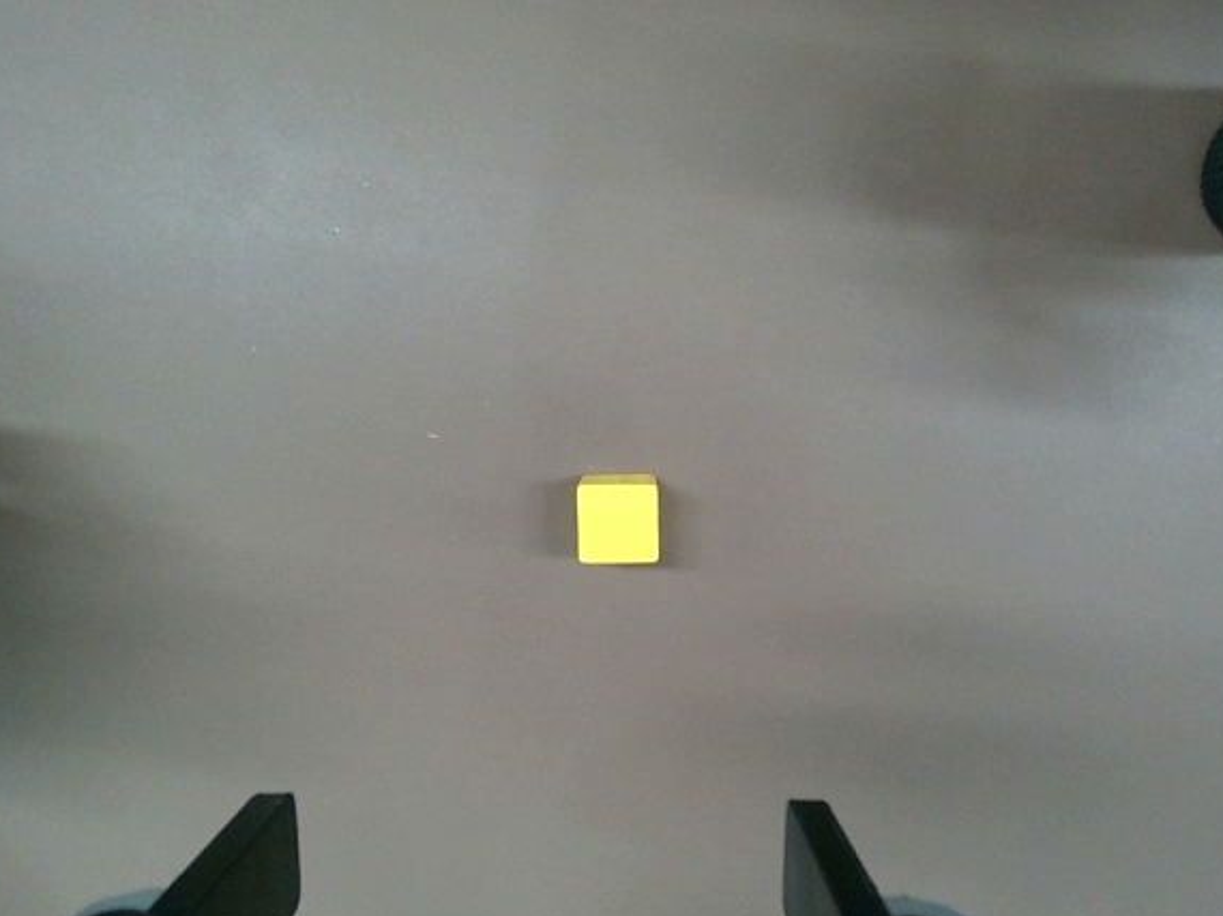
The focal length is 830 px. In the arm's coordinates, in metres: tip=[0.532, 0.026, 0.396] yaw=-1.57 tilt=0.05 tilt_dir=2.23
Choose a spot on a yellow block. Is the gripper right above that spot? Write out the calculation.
Yellow block: at (614, 505)
Going straight down, the gripper lands at: (604, 530)
Gap right in the picture ≈ 0.007 m
Gap up in the picture ≈ 0.016 m
Picture right, in the arm's axes = (cos(yaw), sin(yaw)) = (cos(-1.57), sin(-1.57)) = (0.001, -1.000)
Picture up, in the arm's axes = (-sin(yaw), cos(yaw)) = (1.000, 0.001)
Move = gap right × picture right + gap up × picture up = 0.007 × (0.001, -1.000) + 0.016 × (1.000, 0.001) = (0.016, -0.007) m
Goal = tip + move = (0.532, 0.026) + (0.016, -0.007) = (0.548, 0.019) m
Distance to move = √(0.016² + (-0.007)²) = 0.017 m
Lined up (within 0.02 m)? 0.017 < 0.02, so yes
